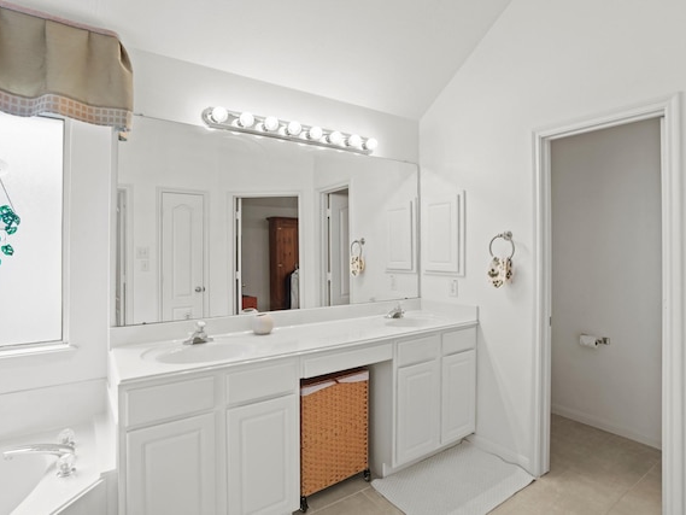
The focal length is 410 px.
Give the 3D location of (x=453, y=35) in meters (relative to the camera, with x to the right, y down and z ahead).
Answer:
(0.70, -1.40, 2.58)

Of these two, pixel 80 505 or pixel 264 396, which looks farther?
pixel 264 396

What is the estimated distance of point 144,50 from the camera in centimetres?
207

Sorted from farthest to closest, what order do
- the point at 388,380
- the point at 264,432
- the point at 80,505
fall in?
the point at 388,380 > the point at 264,432 > the point at 80,505

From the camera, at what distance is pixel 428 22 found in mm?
2451

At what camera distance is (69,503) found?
1.44m

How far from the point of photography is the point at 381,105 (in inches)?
113

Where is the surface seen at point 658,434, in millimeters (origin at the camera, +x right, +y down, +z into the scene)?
(2087, 1171, 2648)

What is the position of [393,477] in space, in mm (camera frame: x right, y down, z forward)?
(291, 1252, 2344)

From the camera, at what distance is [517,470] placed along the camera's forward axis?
2.40 m

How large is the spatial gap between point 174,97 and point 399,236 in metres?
1.69

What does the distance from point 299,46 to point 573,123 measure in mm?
1565

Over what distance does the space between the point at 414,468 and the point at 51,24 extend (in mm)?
2840

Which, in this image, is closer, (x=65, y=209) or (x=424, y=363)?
(x=65, y=209)

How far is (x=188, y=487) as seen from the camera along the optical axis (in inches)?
65.6

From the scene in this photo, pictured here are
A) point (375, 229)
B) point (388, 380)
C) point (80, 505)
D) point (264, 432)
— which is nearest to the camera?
point (80, 505)

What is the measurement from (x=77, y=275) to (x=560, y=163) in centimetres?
330

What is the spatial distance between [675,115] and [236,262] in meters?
2.28

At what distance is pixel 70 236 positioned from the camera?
6.43 ft

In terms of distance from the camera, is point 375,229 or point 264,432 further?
point 375,229

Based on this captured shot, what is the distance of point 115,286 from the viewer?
80.1 inches

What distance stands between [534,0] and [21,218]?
2.94m

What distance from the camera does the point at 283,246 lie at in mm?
2541
